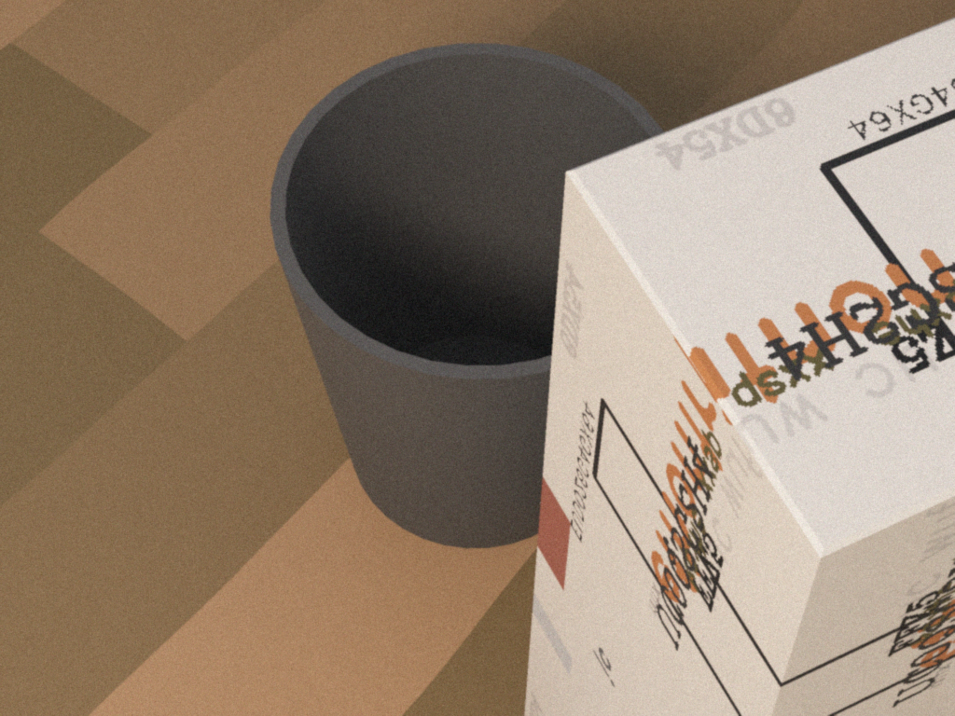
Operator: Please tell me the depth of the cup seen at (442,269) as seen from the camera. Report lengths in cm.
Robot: 49.5 cm
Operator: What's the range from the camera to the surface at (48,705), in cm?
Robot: 46.5 cm
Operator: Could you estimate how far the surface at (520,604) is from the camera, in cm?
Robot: 48.0 cm
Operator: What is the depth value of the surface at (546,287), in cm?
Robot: 49.4 cm
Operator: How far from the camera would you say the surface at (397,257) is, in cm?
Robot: 48.5 cm
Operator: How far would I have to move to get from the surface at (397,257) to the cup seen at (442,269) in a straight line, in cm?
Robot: 1.4 cm
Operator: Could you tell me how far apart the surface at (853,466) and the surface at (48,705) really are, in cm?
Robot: 24.3 cm
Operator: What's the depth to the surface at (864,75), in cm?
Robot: 31.1 cm
